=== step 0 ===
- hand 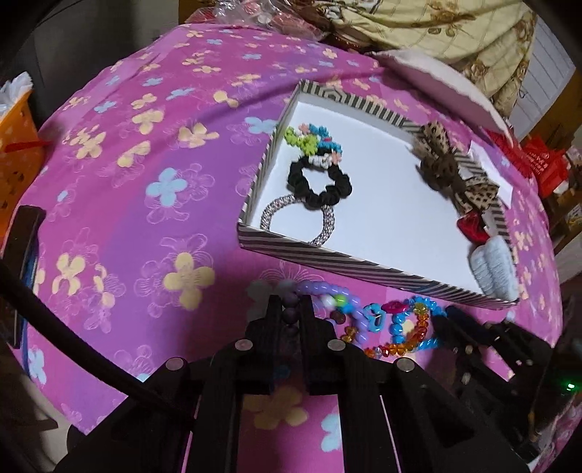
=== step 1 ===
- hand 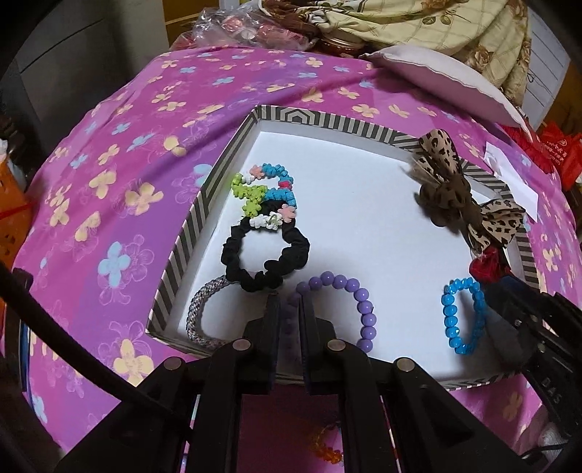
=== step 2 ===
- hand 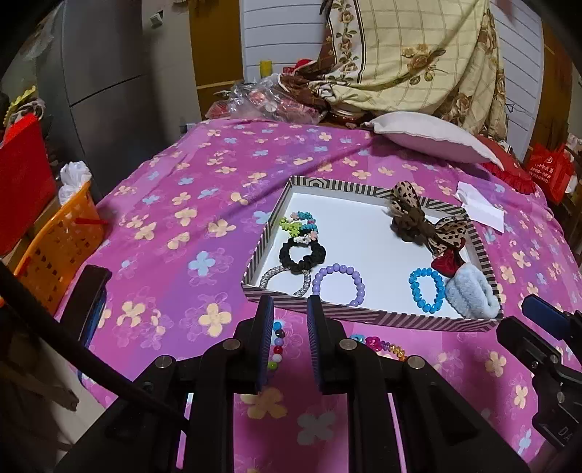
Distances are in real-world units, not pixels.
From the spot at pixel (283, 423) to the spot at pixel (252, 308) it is 13.5 centimeters.
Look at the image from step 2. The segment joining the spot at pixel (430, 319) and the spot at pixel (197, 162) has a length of 59.0 centimeters.
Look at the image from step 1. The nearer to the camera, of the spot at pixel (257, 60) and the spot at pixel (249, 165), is the spot at pixel (249, 165).
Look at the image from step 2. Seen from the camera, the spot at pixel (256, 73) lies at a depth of 95.9 centimeters.
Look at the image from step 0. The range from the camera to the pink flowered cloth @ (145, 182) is 17.0 centimeters.
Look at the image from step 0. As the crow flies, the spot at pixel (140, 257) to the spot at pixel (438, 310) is 26.0 centimeters.
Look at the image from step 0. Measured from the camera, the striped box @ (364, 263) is 14.2 centimeters away.
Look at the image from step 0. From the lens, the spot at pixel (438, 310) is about 16.9 centimeters away.
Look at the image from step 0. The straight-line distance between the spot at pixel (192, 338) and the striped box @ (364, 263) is 12.7 centimeters.
